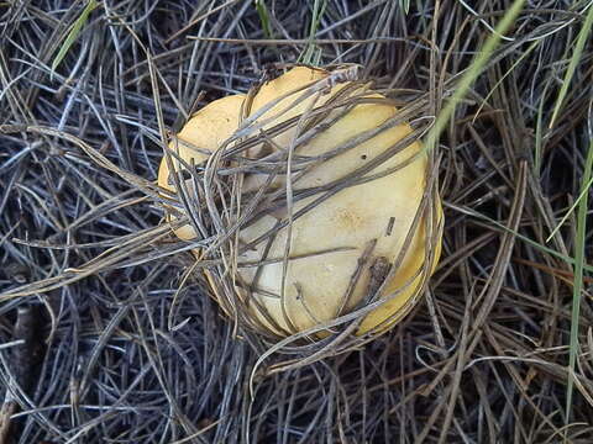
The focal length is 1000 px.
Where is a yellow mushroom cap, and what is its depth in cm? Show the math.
Position in the image: (331, 215)
Opposite edges: (272, 82), (381, 328)
Size in the image = sqrt((381 - 272)^2 + (328 - 82)^2) = 269 px
Physical size: about 7.6 cm
Depth = focal length * physical size / size in the image = 1000 * 7.6 / 269 = 28.3 cm
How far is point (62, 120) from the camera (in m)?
0.35
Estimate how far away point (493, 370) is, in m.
0.34
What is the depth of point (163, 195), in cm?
29.5
